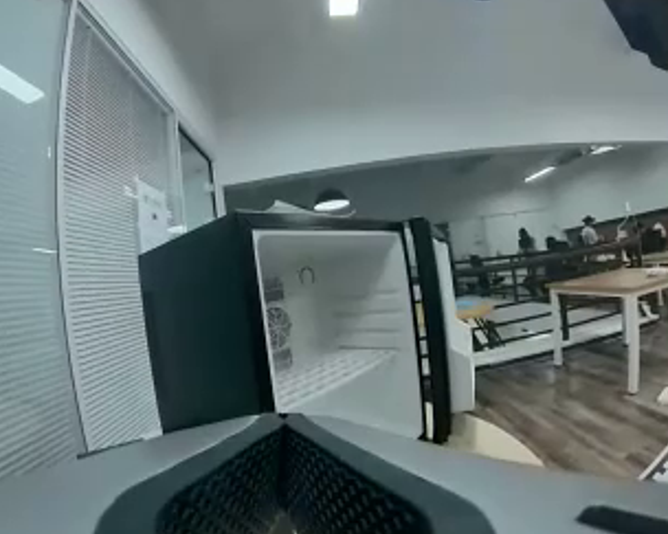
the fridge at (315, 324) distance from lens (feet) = 2.5
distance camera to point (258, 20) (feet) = 8.1
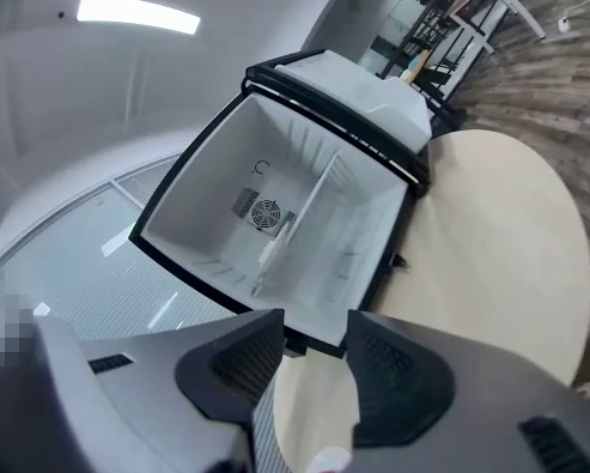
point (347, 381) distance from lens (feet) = 1.0
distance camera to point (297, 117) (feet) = 1.1
